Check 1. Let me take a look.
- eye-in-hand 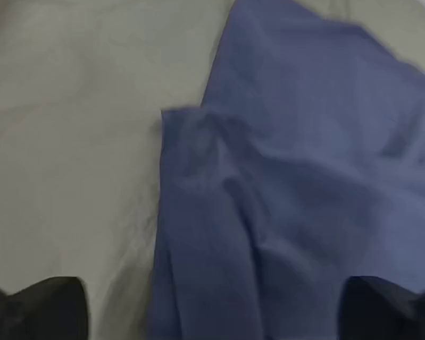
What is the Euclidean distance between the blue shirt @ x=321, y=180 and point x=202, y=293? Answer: approximately 4.2 in
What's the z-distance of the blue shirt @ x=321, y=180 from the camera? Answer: approximately 7.4 in
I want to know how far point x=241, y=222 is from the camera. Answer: approximately 6.2 in
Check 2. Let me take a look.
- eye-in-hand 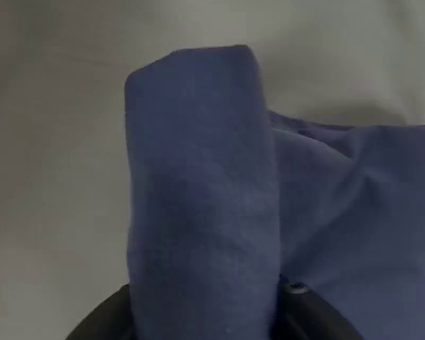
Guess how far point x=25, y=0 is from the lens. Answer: approximately 5.6 in
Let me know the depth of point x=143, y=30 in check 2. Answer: approximately 6.0 in
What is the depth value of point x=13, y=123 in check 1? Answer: approximately 5.7 in
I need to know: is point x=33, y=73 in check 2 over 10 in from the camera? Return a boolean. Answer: false
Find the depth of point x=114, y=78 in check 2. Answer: approximately 5.7 in
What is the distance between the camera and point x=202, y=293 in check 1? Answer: approximately 5.1 in
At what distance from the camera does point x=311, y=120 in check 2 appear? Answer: approximately 6.3 in
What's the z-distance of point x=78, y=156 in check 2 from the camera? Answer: approximately 5.7 in
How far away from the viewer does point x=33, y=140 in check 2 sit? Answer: approximately 5.5 in
